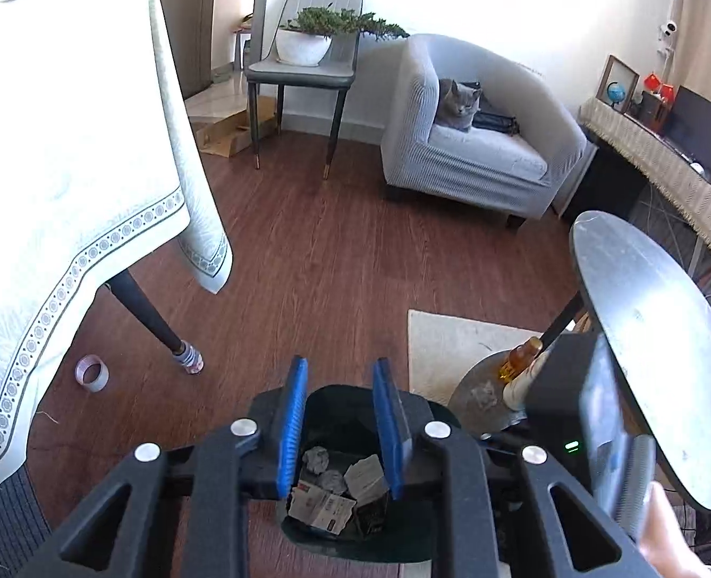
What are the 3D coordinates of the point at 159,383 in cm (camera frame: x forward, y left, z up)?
(61.3, 43.6, -21.3)

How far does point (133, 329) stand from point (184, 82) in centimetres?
204.2

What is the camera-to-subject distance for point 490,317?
92.3 cm

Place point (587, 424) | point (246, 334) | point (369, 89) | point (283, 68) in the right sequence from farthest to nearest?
point (369, 89)
point (283, 68)
point (246, 334)
point (587, 424)

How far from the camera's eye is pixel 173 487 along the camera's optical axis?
61 mm

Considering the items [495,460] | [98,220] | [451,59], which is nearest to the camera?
[495,460]

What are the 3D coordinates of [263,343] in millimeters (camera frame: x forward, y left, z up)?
(740, 216, -128)

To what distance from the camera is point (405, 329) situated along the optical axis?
2.764ft

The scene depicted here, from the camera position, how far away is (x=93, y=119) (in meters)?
0.172

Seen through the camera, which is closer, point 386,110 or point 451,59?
point 451,59

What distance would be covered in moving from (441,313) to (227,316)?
22.78 inches

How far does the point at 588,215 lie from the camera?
0.378 metres

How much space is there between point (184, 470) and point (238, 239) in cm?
97.1

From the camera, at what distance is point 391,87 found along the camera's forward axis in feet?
4.483

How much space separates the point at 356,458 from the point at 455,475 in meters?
0.604

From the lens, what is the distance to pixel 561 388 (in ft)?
0.353

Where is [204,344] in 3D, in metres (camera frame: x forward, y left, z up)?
(0.706, 0.356, -0.132)

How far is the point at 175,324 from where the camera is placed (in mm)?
720

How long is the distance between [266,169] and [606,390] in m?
1.363

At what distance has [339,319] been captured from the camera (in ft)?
2.719

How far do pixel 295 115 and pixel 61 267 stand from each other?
1.584 m

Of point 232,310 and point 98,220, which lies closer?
point 98,220

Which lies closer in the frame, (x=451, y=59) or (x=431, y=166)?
(x=431, y=166)
